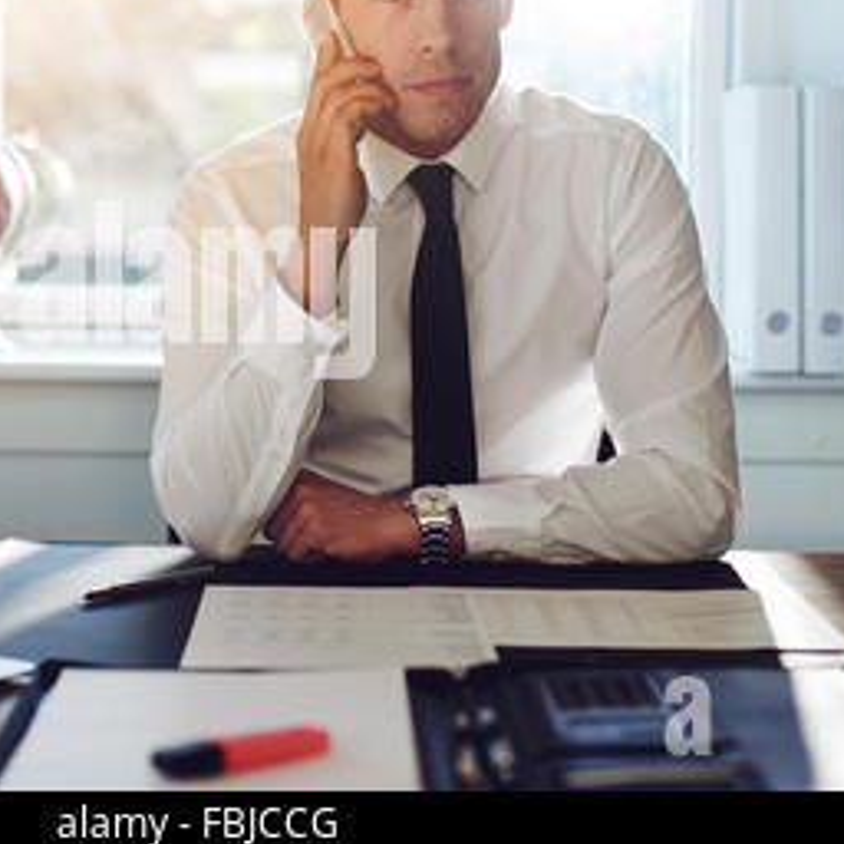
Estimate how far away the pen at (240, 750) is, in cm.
83.8
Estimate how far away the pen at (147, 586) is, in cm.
128.0
